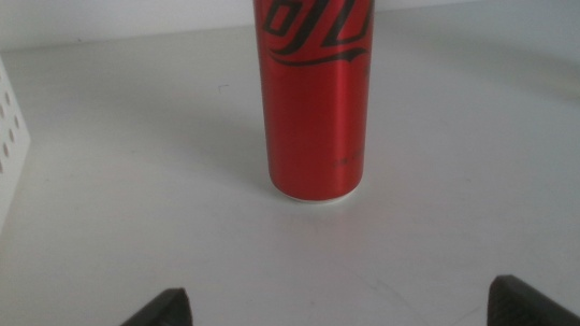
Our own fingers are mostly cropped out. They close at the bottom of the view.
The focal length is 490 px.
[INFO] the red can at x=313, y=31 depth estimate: 21.2 cm.
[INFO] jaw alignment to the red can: Left 1.0 cm, then up 6.2 cm.
